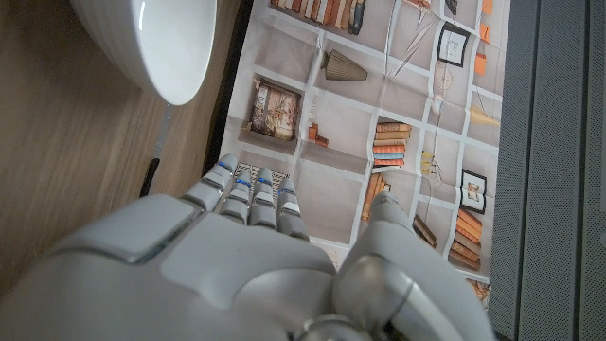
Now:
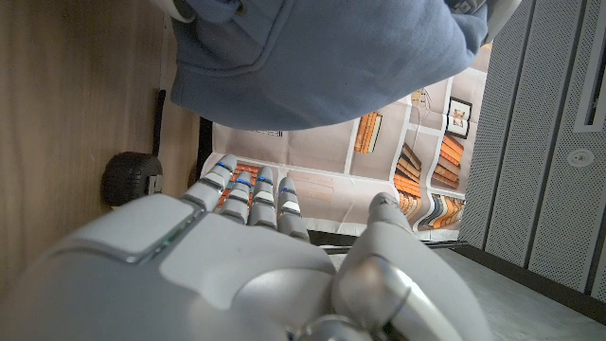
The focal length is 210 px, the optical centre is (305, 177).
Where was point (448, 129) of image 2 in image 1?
[463, 202]
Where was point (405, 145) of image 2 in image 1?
[417, 217]
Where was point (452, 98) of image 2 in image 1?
[464, 171]
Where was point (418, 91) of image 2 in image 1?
[428, 162]
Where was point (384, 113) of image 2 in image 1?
[393, 182]
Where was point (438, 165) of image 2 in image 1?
[455, 241]
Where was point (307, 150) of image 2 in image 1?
[310, 215]
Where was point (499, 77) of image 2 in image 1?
[509, 149]
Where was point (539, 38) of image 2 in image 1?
[544, 117]
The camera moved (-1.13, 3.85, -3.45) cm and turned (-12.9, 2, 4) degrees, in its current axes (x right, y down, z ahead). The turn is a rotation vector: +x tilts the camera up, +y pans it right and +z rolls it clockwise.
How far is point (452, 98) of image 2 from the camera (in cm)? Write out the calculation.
Match in image 1: (464, 171)
Lens distortion: small, but non-square pixels can throw off triangulation
Depth by eye ≈ 68.5 cm
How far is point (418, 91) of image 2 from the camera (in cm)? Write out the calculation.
Match in image 1: (428, 162)
Lens distortion: small, but non-square pixels can throw off triangulation
Depth by eye ≈ 65.4 cm
